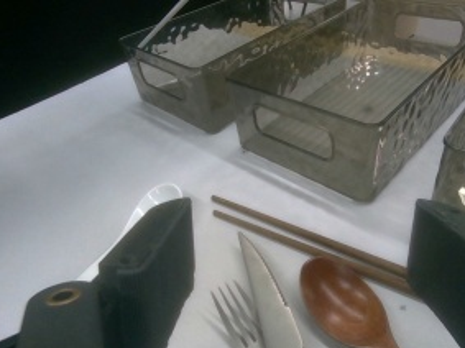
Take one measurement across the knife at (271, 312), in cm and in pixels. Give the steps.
True size: about 1.9 cm
Endpoints: (258, 316), (288, 308)
Size in the image = sqrt((288 - 258)^2 + (316 - 308)^2) = 31 px
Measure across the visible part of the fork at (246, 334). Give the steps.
True size: about 1.9 cm
Endpoints: (231, 340), (260, 329)
Size in the image = sqrt((260 - 231)^2 + (340 - 329)^2) = 31 px
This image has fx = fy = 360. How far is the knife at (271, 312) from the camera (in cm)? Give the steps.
Distance from the camera = focal length * true size / size in the image = 360 * 1.9 / 31 = 22.1 cm
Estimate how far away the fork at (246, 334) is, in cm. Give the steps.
Distance from the camera = focal length * true size / size in the image = 360 * 1.9 / 31 = 22.1 cm
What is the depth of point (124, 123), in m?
0.43
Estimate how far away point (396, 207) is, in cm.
28.6
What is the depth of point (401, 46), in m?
0.45
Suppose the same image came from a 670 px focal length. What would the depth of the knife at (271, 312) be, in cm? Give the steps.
Distance from the camera = focal length * true size / size in the image = 670 * 1.9 / 31 = 41.1 cm
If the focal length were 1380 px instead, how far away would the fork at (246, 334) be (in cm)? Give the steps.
Distance from the camera = focal length * true size / size in the image = 1380 * 1.9 / 31 = 84.6 cm
